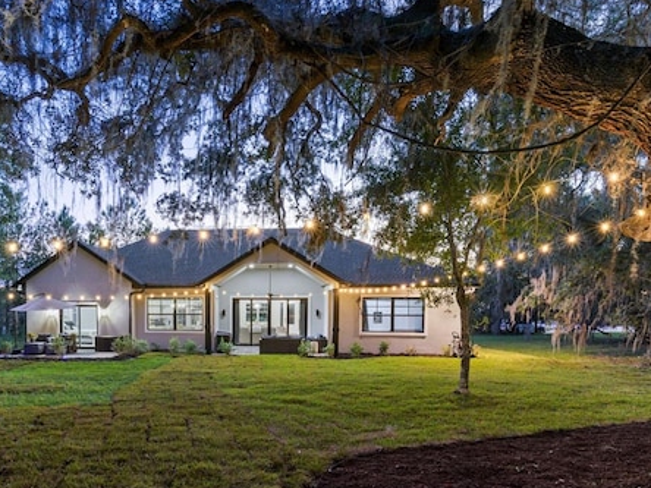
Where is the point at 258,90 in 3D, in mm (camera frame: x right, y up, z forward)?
(-708, 1586, 4825)

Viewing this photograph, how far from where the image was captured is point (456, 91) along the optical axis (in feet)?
13.4

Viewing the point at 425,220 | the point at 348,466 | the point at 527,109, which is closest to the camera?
the point at 527,109

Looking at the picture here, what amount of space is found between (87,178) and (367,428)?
4674mm

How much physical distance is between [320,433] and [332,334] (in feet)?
34.6

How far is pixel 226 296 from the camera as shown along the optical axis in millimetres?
17089

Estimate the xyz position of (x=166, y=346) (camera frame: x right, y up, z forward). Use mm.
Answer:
(-5953, -3832, 16515)

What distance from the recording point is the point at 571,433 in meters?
5.81

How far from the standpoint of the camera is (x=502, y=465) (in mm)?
4428

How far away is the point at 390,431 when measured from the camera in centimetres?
580

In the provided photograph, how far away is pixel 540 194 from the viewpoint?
6.82 meters

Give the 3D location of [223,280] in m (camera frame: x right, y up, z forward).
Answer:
(-3.80, -1.37, 16.67)

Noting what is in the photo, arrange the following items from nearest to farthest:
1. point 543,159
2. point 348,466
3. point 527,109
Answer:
1. point 527,109
2. point 348,466
3. point 543,159

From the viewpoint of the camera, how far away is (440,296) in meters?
10.1

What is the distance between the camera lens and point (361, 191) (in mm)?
7187

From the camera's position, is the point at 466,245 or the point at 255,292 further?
the point at 255,292

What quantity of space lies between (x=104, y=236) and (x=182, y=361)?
328 inches

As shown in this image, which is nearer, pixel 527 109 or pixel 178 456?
pixel 527 109

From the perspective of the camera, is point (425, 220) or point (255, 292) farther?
point (255, 292)

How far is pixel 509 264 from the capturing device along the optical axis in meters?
24.0

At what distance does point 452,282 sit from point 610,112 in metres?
6.71

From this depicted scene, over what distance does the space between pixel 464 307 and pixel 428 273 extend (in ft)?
21.4

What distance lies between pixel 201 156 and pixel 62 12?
1.80 m
